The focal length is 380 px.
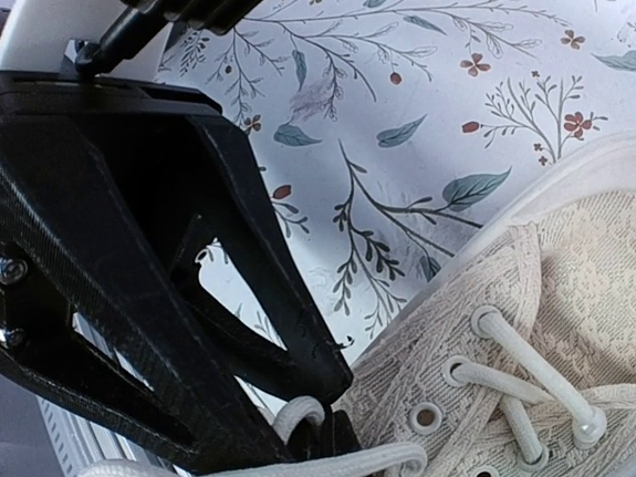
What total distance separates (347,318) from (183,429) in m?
0.107

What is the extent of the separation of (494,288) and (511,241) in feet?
0.046

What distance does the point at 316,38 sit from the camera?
0.699ft

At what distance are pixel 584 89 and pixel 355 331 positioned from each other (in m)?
0.154

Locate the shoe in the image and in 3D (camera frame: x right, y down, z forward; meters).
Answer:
(582,301), at (0.080, 0.019, 0.094)

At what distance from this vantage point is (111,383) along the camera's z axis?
7.1cm

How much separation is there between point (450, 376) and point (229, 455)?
62 millimetres

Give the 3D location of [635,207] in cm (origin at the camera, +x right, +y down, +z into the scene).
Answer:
(8.7, -0.8, 7.8)

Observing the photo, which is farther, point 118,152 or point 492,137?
point 492,137

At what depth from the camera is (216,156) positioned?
92mm

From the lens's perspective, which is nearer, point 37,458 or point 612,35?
point 612,35

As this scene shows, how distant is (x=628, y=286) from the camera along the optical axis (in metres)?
0.084

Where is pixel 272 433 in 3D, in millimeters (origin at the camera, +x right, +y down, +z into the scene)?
(-8, 35, 61)

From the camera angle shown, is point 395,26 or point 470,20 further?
point 395,26

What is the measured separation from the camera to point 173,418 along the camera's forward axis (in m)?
0.067

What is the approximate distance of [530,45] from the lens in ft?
0.488

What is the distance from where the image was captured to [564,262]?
98 mm

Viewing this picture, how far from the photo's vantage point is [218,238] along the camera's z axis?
95 millimetres
